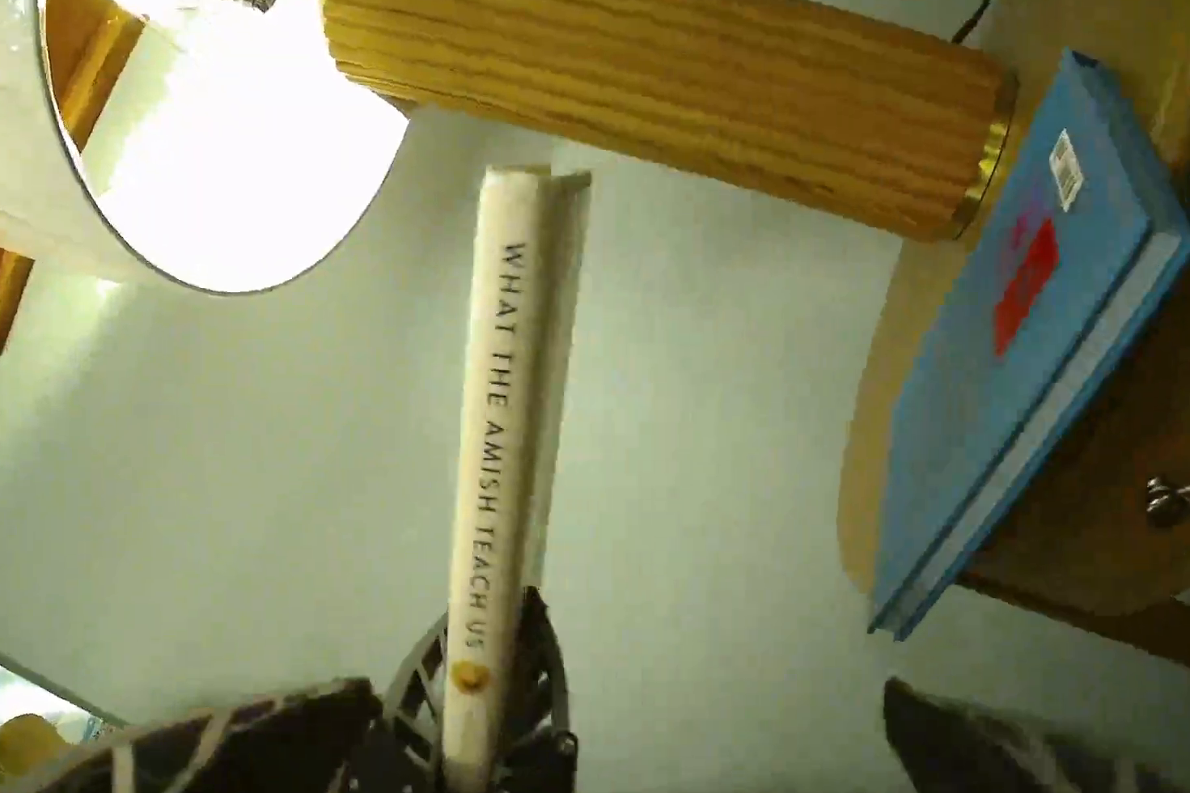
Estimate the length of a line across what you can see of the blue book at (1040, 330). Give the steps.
Physical span ≈ 20.8 cm
Opposite edges: (894, 633), (1140, 126)
Span in the image = √((1140 - 894)² + (633 - 126)²) = 564 px
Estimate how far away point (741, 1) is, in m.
0.438
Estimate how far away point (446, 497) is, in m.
0.825
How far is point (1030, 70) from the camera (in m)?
0.408
